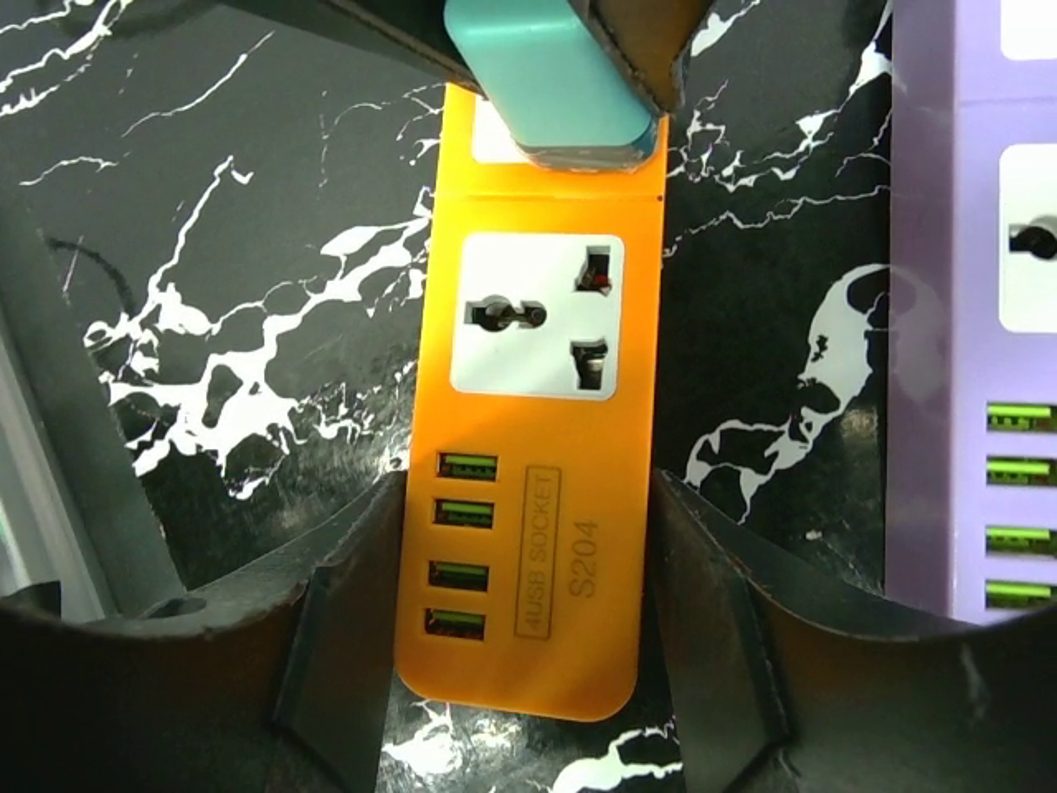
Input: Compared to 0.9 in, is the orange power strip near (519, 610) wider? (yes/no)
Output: yes
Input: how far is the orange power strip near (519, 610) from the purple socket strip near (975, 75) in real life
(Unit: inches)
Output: They're about 5.1 in apart.
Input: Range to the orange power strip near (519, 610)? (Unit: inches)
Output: Approximately 4.9 in.
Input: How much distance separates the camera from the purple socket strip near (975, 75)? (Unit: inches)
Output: It's roughly 4.6 in from the lens.
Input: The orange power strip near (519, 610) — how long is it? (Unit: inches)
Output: 4.2 in, roughly.
